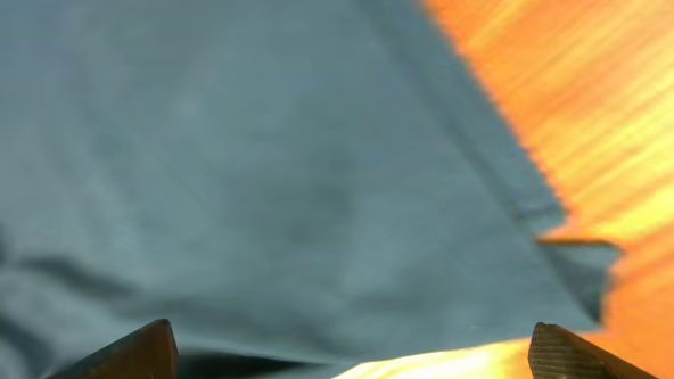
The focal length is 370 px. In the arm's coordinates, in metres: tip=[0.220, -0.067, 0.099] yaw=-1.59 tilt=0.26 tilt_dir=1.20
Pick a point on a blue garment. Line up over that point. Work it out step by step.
Blue garment: pixel (274, 189)
Where the gripper would land: (412, 201)
Error right in the picture ≈ -0.081 m
Error up in the picture ≈ -0.001 m
Picture right, in the arm's axes = (cos(yaw), sin(yaw)) = (cos(-1.59), sin(-1.59)) = (-0.019, -1.000)
Picture up, in the arm's axes = (-sin(yaw), cos(yaw)) = (1.000, -0.019)
Move = error right × picture right + error up × picture up = -0.081 × (-0.019, -1.000) + (-0.001) × (1.000, -0.019) = (0.001, 0.081) m
Goal = tip + move = (0.220, -0.067) + (0.001, 0.081) = (0.221, 0.014) m
Length of the move = √(0.001² + 0.081²) = 0.081 m
Lined up to begin with (within 0.02 m)? 0.081 ≥ 0.02, so no
